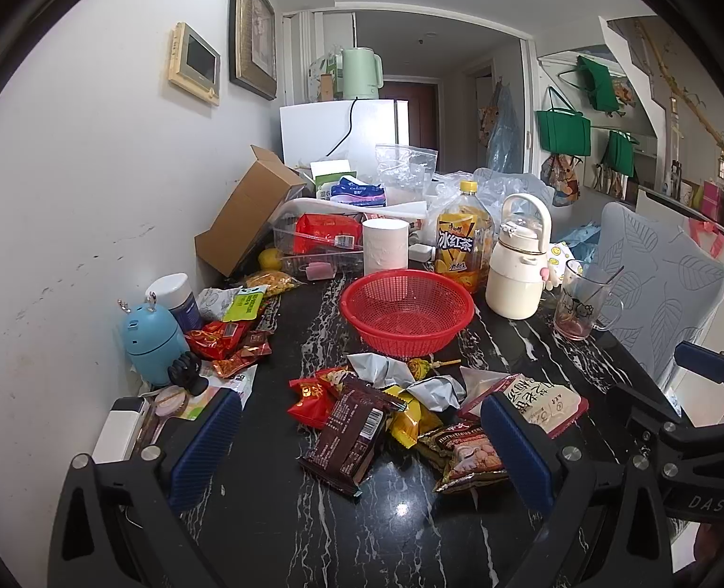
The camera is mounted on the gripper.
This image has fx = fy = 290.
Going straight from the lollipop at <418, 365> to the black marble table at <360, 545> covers 0.204 metres.
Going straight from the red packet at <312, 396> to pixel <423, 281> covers 0.258 metres.
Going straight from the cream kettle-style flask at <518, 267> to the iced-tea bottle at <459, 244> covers 0.119 metres.
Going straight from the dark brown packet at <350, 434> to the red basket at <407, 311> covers 0.262 metres.
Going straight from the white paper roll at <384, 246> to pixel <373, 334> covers 0.173 metres.
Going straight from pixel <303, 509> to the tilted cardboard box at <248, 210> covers 0.486 metres.
